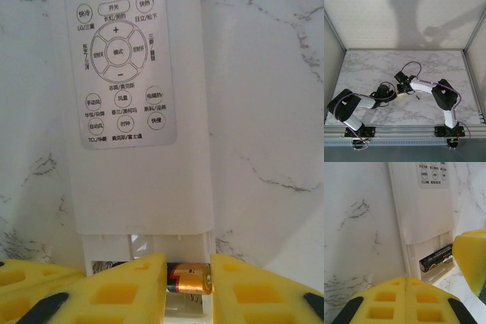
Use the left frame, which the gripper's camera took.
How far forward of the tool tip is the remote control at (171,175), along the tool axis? 0.012 m
